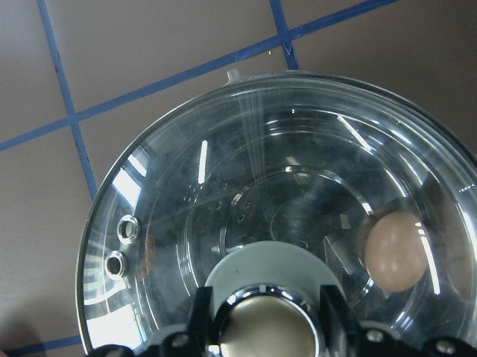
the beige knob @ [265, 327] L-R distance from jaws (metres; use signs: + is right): -0.002
